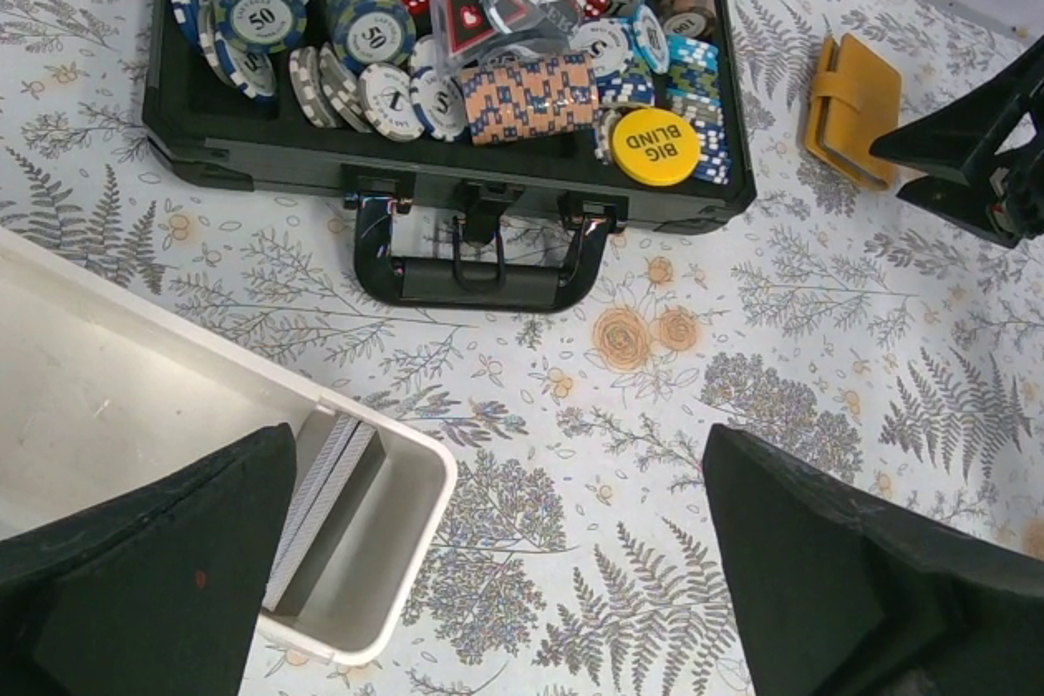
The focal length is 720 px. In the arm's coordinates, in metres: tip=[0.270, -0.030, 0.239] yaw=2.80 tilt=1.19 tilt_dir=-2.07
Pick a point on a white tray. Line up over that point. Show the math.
White tray: pixel (15, 388)
Going straight down, the gripper lands at: (360, 509)
Gap right in the image ≈ -0.151 m
Gap up in the image ≈ 0.049 m
Image right, in the arm's axes = (cos(yaw), sin(yaw)) = (cos(2.80), sin(2.80)) = (-0.942, 0.335)
Image up, in the arm's axes = (-sin(yaw), cos(yaw)) = (-0.335, -0.942)
Move = gap right × image right + gap up × image up = -0.151 × (-0.942, 0.335) + 0.049 × (-0.335, -0.942) = (0.126, -0.097) m
New position = tip + move = (0.270, -0.030) + (0.126, -0.097) = (0.396, -0.127) m
Distance to move = √(0.126² + (-0.097)²) = 0.159 m
Already lined up (within 0.02 m)? 0.159 ≥ 0.02, so no
